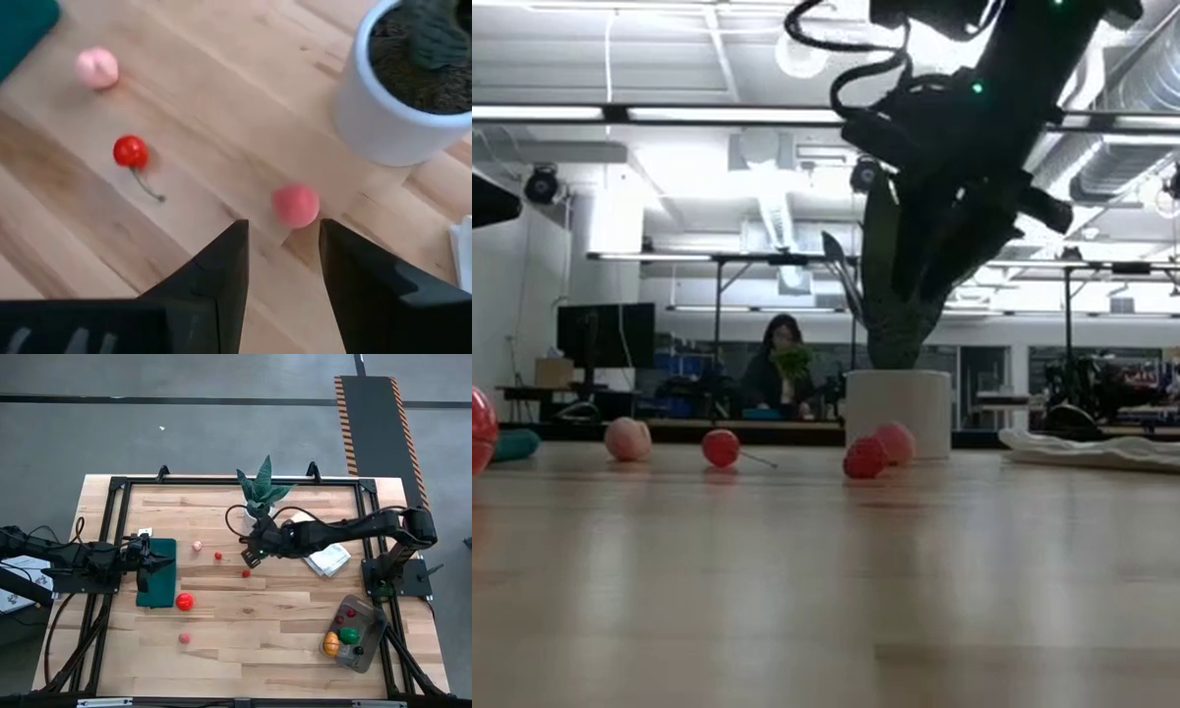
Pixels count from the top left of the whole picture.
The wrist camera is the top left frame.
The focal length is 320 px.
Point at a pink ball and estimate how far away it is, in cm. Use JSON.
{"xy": [295, 205], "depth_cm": 20.8}
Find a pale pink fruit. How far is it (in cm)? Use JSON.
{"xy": [97, 67], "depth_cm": 24.6}
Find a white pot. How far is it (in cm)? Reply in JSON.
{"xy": [429, 93], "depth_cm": 18.0}
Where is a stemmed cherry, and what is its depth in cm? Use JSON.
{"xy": [130, 152], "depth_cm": 23.2}
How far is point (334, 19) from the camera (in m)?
0.281
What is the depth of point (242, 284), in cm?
8.6
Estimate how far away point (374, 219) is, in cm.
23.2
